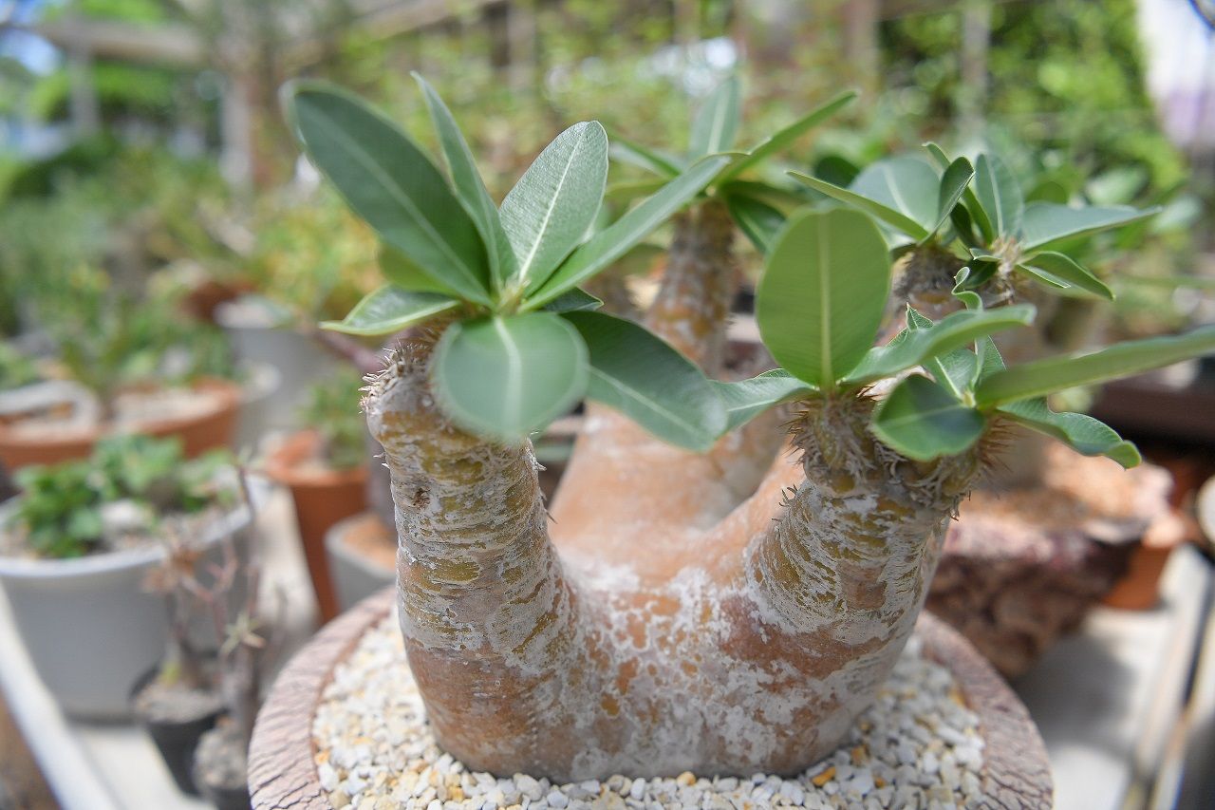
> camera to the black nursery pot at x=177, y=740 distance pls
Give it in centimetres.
About 36.6cm.
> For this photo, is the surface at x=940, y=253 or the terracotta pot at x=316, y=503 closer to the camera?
The surface at x=940, y=253 is closer.
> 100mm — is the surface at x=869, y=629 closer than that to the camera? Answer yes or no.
no
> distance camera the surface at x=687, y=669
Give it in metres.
0.261m or so.
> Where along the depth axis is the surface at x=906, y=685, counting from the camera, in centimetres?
The surface at x=906, y=685 sits about 31.0cm away.
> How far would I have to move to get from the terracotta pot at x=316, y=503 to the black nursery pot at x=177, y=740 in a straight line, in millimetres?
Best guess: 155mm.
